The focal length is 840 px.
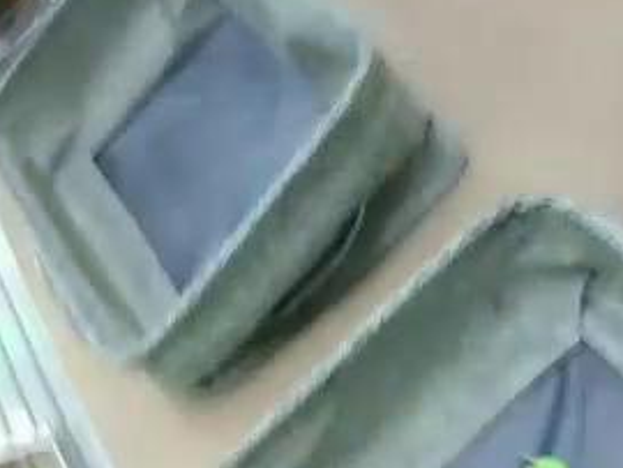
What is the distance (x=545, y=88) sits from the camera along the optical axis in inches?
18.62

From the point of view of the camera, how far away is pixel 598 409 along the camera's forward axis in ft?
1.214

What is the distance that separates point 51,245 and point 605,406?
13.43 inches

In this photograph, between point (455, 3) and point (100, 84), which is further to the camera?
point (100, 84)

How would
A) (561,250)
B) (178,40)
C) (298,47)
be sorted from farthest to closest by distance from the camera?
1. (178,40)
2. (298,47)
3. (561,250)

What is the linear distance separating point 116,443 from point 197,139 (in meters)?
0.221

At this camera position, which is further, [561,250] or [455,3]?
[455,3]

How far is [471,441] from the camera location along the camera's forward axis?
39.3 cm

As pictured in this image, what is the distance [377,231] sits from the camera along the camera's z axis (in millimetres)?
470

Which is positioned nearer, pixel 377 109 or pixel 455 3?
pixel 377 109

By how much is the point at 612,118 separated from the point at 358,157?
15.0cm

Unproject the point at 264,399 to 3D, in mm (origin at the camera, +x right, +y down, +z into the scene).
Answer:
(-27, 95, 470)

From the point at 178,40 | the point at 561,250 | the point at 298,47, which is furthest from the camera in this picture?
the point at 178,40

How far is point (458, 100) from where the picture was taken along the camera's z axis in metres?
0.499

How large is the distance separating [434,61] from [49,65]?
28.9cm

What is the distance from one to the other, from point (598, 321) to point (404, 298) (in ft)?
0.342

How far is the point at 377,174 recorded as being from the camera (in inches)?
17.03

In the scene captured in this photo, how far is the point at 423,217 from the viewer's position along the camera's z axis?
47.2 centimetres

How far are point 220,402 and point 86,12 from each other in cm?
31.1

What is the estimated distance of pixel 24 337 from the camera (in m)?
0.806

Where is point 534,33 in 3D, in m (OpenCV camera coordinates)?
(0.139, -0.125, 0.495)

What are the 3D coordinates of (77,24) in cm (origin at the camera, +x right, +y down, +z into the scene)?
(-17.5, -15.8, 59.3)

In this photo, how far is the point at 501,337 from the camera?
1.315 feet
